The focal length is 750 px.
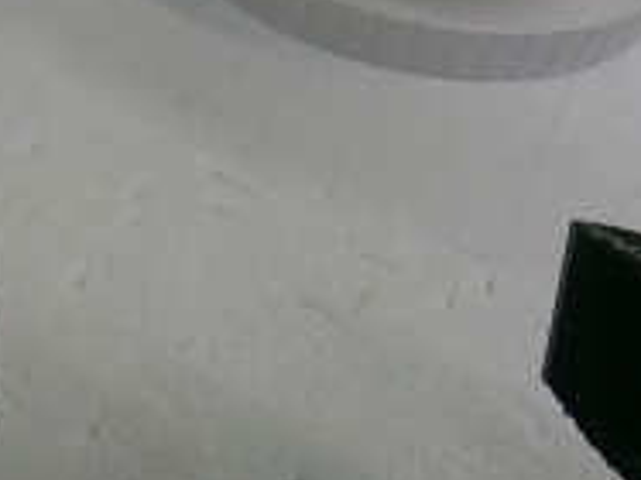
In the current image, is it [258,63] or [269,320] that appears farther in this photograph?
[258,63]

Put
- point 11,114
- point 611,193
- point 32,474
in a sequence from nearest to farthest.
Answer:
point 32,474 → point 11,114 → point 611,193

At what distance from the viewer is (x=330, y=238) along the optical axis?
168mm

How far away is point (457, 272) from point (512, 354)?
22 millimetres

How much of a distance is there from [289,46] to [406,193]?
0.192 ft

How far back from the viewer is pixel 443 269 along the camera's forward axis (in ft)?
0.554

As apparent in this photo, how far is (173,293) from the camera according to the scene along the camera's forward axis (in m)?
0.149

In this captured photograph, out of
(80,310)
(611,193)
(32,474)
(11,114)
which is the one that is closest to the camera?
(32,474)

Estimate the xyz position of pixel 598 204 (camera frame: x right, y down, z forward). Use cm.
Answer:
(6.6, -0.8, 19.3)

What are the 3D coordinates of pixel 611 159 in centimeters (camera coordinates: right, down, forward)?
(7.3, -2.0, 20.6)

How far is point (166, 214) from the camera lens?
0.162m

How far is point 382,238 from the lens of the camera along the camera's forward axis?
0.171 meters

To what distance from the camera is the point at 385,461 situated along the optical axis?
0.445 feet

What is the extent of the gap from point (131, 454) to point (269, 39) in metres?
0.127

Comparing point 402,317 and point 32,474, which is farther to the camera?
point 402,317

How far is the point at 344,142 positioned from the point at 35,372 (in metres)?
0.095

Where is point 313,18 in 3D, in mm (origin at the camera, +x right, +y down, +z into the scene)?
(-3, -59, 210)

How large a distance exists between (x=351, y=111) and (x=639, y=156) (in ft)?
0.249

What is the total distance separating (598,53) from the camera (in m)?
0.230

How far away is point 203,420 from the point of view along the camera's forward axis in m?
0.133

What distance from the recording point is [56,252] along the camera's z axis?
150mm

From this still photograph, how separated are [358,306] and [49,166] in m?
0.076
